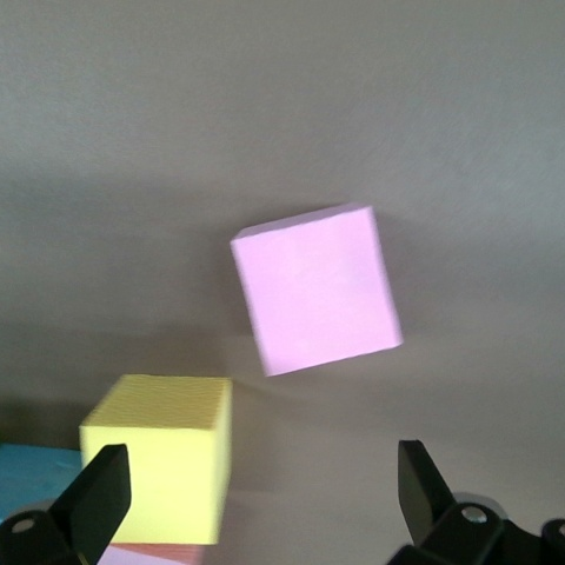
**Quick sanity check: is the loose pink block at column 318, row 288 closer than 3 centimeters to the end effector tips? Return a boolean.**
false

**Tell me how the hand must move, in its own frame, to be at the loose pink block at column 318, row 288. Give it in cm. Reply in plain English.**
The hand-frame displacement from the fingertips to the loose pink block at column 318, row 288 is 2.1 centimeters to the right, 5.3 centimeters up and 4.0 centimeters forward.

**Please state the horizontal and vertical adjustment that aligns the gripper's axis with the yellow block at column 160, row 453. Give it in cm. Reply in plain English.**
You'd go 4.9 centimeters to the left and 2.1 centimeters down.

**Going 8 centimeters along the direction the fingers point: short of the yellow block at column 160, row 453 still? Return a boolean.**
false

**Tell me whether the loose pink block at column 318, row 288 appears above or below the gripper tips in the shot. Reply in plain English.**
The loose pink block at column 318, row 288 appears above the gripper tips in the shot.

